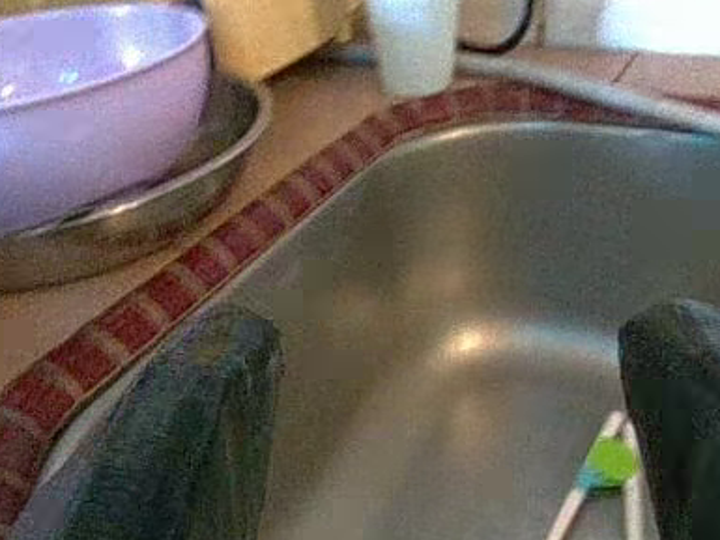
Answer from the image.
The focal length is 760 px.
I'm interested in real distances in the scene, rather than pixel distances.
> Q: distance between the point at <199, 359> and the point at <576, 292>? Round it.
36cm
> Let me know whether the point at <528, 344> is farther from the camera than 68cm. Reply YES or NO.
NO
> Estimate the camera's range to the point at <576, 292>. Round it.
42cm
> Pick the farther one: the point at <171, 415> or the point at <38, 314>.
the point at <38, 314>
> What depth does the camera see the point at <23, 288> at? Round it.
27cm
